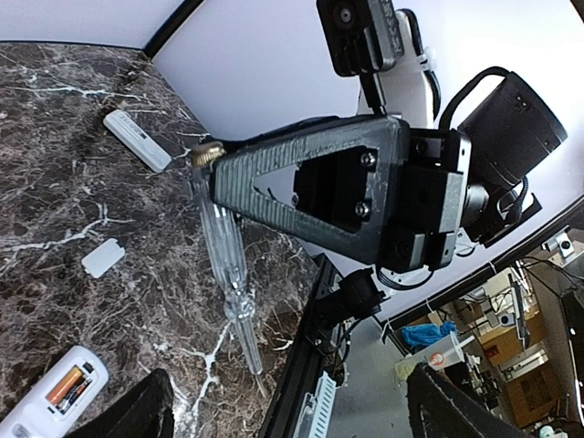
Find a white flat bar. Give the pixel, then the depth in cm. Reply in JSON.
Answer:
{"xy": [137, 140], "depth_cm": 44.6}

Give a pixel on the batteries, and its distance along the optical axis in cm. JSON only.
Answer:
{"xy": [68, 384], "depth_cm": 19.6}

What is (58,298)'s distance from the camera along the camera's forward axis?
0.249 metres

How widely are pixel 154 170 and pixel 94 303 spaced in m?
0.253

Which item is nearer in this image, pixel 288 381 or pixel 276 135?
pixel 276 135

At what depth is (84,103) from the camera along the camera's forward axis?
1.354ft

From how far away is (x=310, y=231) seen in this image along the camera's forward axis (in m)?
0.120

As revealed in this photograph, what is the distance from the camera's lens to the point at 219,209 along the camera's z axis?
0.110 meters

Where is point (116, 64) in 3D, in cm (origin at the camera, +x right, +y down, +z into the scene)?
(-35.2, -32.6, 53.6)

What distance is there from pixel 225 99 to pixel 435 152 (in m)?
0.702

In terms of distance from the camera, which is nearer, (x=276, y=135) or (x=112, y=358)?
(x=276, y=135)

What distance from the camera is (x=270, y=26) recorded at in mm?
648

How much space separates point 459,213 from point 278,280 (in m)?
0.480

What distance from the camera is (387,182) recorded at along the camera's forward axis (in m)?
0.127

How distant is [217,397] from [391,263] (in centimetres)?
30.7

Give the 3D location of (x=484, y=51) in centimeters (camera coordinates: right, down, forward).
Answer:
(44.7, -37.5, 52.9)

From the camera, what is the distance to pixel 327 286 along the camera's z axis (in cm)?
70.5

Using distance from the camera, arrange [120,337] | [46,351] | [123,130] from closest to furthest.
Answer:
[46,351] < [120,337] < [123,130]

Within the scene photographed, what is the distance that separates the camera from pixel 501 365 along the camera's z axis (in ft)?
11.899
